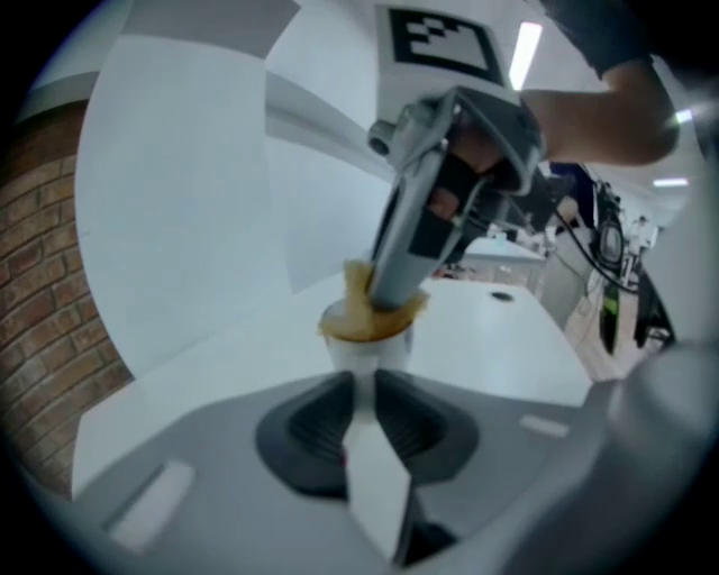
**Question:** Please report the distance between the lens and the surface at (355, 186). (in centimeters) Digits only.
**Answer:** 103.1

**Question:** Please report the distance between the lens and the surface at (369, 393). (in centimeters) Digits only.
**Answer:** 10.4

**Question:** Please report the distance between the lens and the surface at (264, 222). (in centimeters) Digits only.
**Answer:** 36.3

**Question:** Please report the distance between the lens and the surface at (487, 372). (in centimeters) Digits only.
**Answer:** 15.9

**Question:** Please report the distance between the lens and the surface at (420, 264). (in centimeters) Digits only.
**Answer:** 8.5

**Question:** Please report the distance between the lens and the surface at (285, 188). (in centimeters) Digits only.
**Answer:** 59.2

